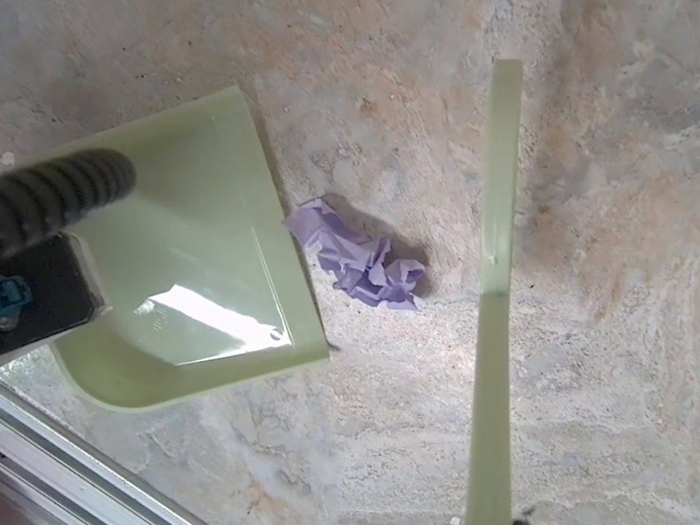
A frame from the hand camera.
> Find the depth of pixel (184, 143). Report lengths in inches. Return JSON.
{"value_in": 11.4}
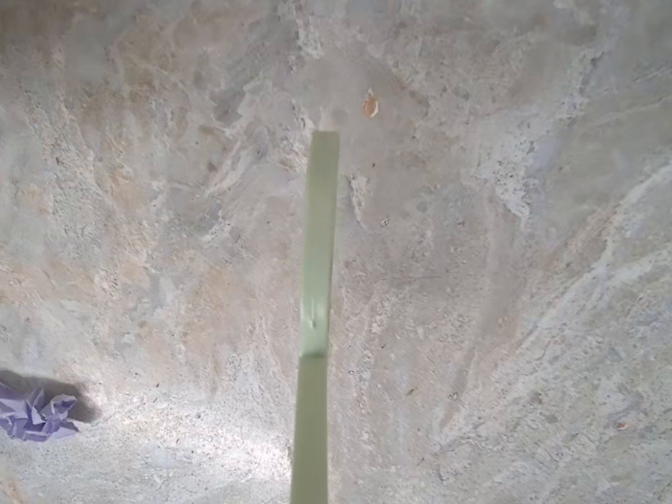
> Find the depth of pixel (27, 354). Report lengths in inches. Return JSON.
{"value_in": 11.4}
